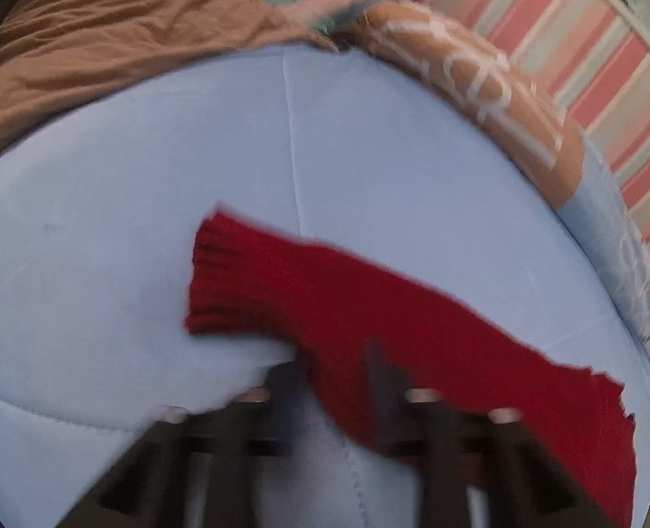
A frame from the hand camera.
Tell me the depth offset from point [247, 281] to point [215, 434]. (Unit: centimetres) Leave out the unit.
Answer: -6.2
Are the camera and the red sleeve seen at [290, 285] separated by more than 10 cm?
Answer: Yep
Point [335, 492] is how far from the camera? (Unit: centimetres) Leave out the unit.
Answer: 9.2
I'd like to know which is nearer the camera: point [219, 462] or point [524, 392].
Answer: point [219, 462]
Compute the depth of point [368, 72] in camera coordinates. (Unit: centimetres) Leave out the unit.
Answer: 39.2
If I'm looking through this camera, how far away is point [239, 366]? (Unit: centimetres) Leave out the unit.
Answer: 11.0
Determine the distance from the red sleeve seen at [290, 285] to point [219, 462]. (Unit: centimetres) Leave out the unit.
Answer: 8.8
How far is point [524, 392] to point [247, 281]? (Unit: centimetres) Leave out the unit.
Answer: 18.9
